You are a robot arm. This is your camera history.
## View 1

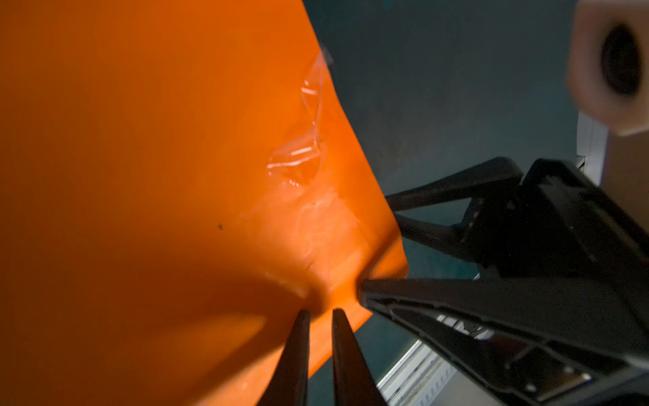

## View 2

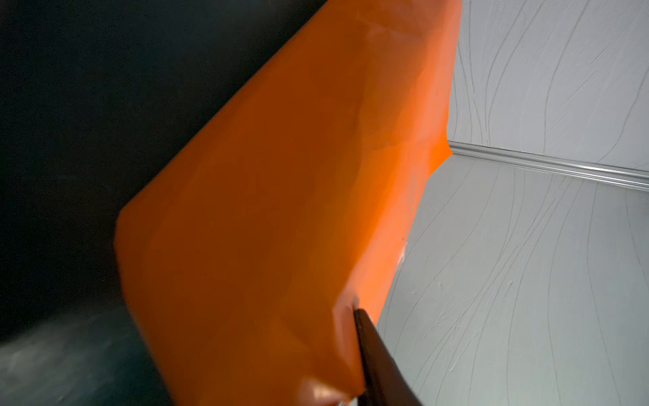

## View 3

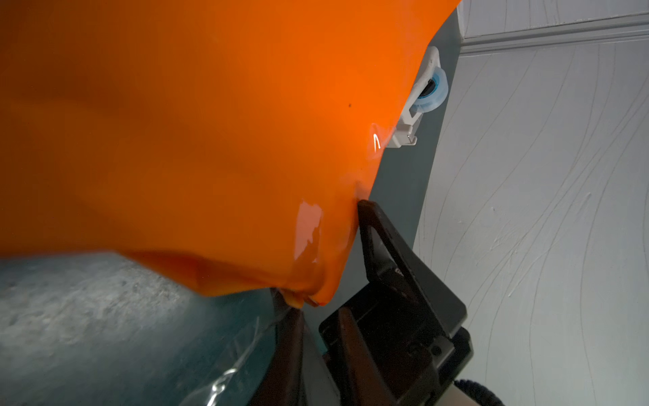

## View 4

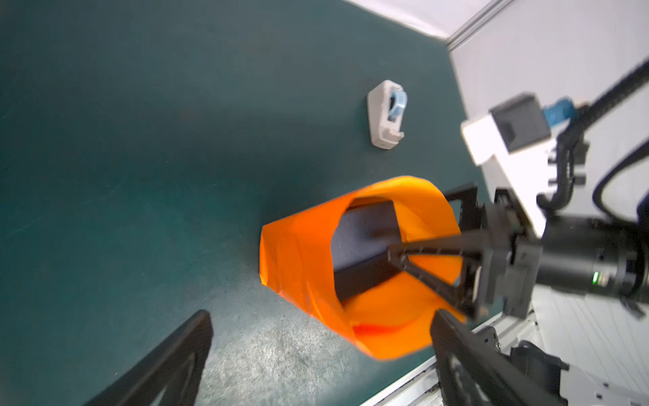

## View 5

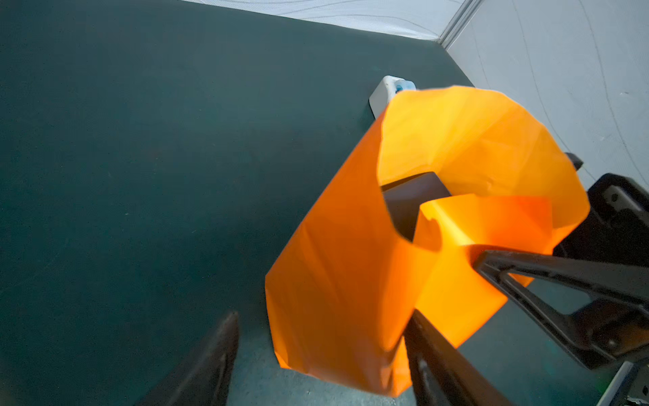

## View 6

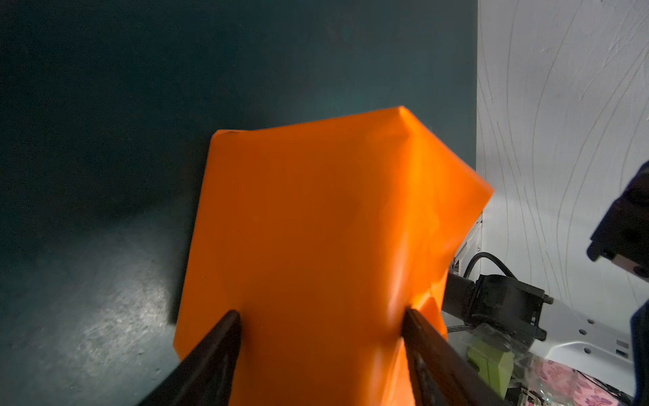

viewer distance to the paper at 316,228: 0.086 meters.
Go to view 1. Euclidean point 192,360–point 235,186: 0.058 meters.
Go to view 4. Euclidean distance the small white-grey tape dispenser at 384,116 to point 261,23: 0.265 meters.
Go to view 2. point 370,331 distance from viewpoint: 0.079 meters.
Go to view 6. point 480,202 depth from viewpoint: 0.116 meters.
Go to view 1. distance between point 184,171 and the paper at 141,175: 0.010 meters.
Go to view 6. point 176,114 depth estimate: 0.139 meters.
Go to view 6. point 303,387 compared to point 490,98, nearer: Point 303,387.
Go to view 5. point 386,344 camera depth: 0.084 meters.
